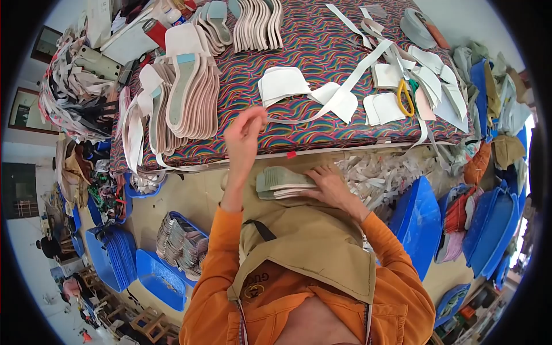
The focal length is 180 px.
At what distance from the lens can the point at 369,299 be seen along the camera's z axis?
151mm

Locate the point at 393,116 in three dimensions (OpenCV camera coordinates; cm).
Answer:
(31.1, -14.1, 37.0)

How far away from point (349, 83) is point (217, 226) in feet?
1.55

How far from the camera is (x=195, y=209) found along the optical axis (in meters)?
1.26

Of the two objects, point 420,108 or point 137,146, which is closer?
point 420,108

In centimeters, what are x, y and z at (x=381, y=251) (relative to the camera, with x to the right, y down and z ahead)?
(26.9, 20.5, 34.8)

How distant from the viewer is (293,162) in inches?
21.22

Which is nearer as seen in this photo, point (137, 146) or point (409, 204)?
point (137, 146)

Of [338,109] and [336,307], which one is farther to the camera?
[338,109]

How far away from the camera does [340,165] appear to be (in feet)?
3.46

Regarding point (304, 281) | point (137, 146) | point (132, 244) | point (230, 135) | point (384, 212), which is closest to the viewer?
point (304, 281)

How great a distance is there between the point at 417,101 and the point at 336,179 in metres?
0.34

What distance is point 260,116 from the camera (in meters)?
0.34

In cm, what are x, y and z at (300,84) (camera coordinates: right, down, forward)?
(6.5, -20.9, 39.5)

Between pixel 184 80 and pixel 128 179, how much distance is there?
137.3cm

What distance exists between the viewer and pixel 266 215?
1.656 ft

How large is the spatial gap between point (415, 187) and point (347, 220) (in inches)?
27.09

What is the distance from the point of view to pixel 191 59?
0.30 metres

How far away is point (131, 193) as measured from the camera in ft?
3.82

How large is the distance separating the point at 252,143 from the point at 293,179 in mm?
195

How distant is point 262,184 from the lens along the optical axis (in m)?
0.50

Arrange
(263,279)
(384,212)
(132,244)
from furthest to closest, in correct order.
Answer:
(132,244), (384,212), (263,279)

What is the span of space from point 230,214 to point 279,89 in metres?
0.31
